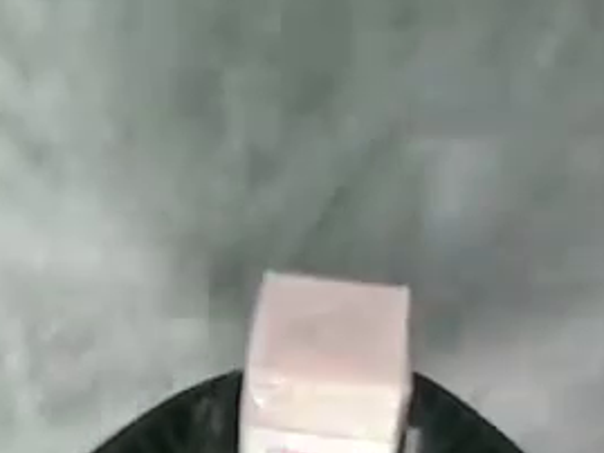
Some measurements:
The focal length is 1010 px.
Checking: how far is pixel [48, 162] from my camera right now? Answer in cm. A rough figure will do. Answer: 12 centimetres
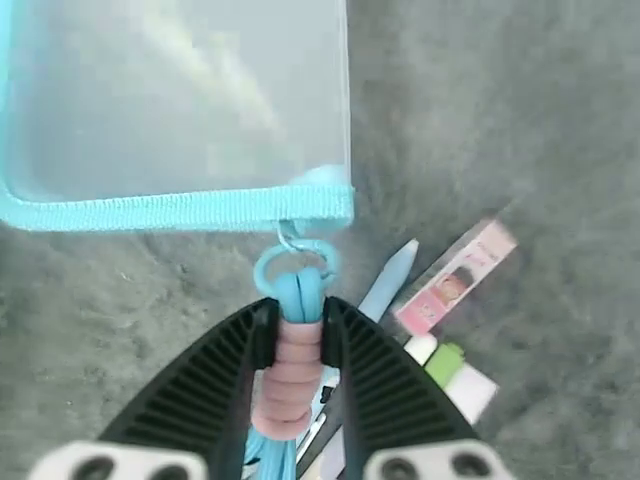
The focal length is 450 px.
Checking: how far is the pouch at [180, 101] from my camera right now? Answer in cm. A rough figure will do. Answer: 20 centimetres
